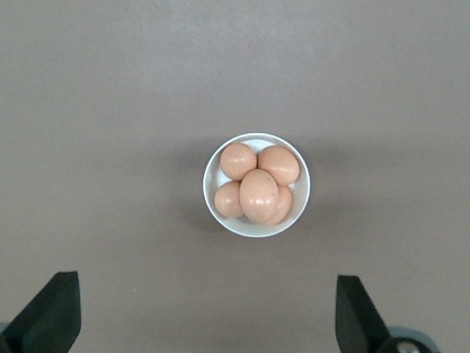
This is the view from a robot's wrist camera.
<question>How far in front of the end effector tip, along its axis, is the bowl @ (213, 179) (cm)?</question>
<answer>~34.2 cm</answer>
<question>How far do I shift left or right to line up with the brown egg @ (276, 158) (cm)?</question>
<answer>right: 5.4 cm</answer>
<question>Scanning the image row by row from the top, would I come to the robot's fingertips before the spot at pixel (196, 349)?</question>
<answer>yes</answer>
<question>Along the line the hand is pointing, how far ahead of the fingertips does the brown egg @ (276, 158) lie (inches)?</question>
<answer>~12.9 in</answer>
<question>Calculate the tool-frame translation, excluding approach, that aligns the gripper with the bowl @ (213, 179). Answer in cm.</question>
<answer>left: 1.7 cm and down: 4.3 cm</answer>
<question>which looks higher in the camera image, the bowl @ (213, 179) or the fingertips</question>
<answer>the bowl @ (213, 179)</answer>
